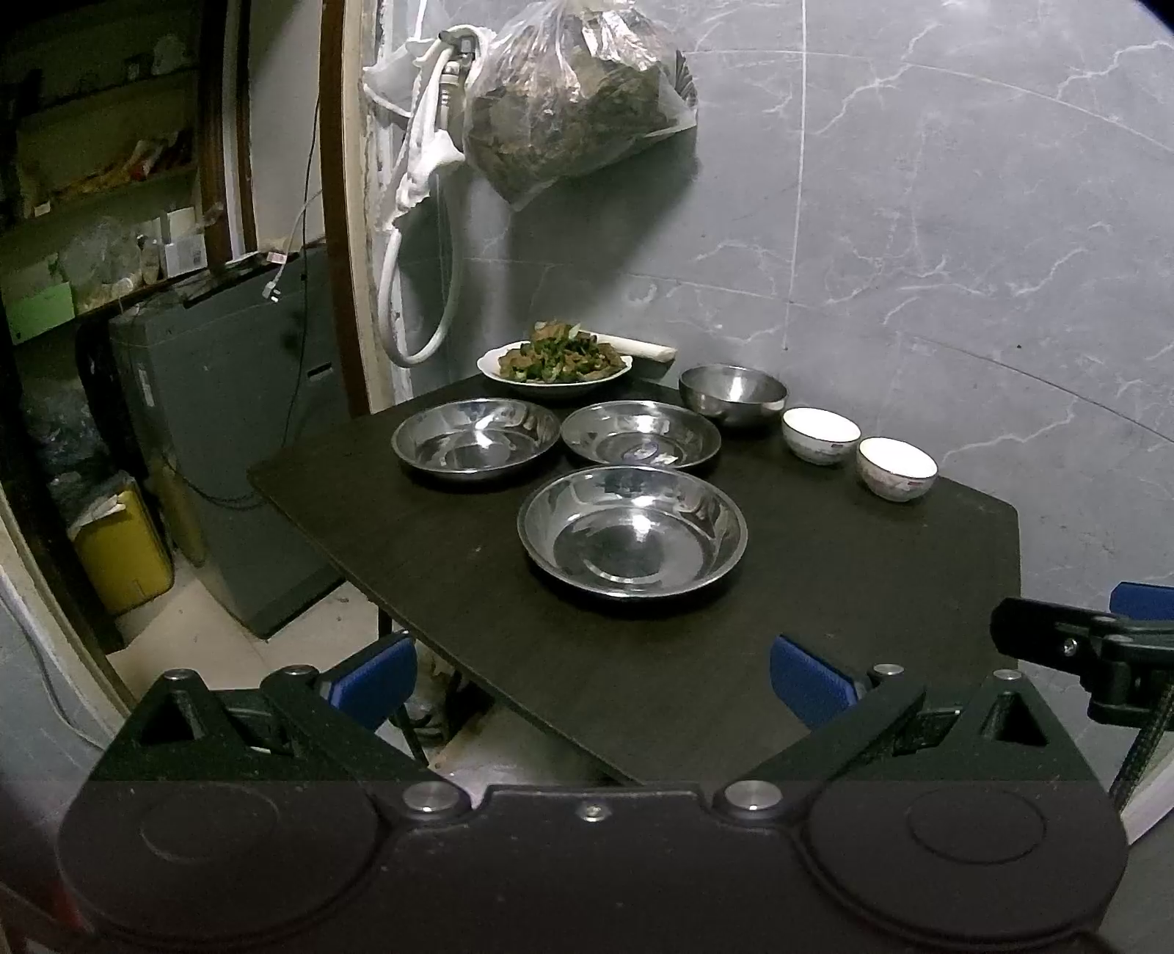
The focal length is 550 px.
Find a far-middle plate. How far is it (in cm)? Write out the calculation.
Pixel: (640, 435)
Edge pixels: (561, 429), (720, 438)
Size in the image = √((720 - 561)² + (438 - 429)²) = 159 px
Actual size ≈ 15.7 cm
Distance = focal length · actual size / size in the image = 550 · 15.7 / 159 = 54.3 cm
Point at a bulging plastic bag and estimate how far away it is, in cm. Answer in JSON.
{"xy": [573, 96], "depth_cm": 47.0}
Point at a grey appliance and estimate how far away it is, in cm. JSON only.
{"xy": [221, 412], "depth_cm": 96.2}
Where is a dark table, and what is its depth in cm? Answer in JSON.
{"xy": [661, 683], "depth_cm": 26.9}
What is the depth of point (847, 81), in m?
0.41
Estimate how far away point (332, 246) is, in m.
0.83
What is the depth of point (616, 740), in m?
0.24
